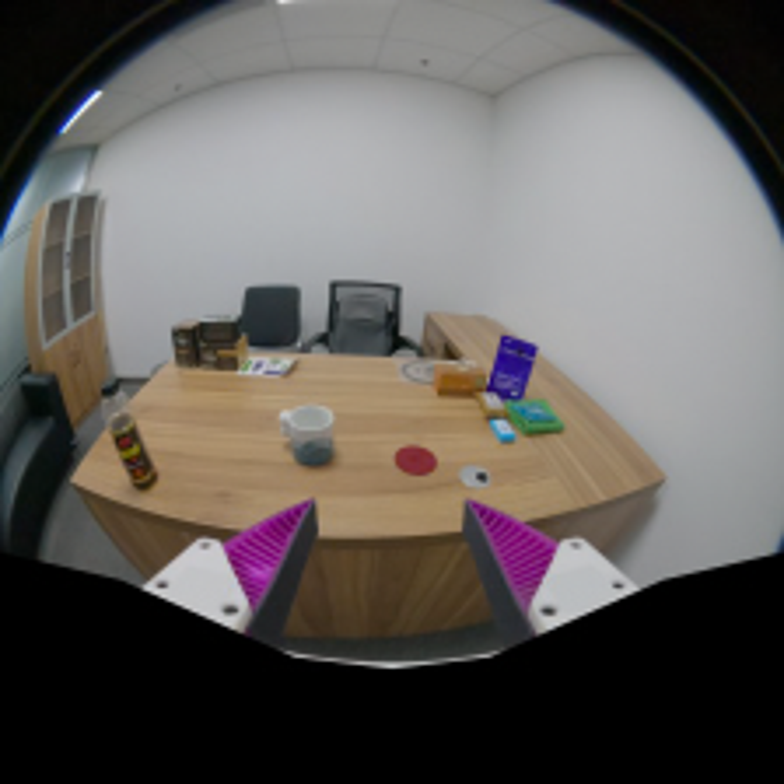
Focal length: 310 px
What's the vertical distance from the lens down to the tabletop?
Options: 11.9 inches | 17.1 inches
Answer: 17.1 inches
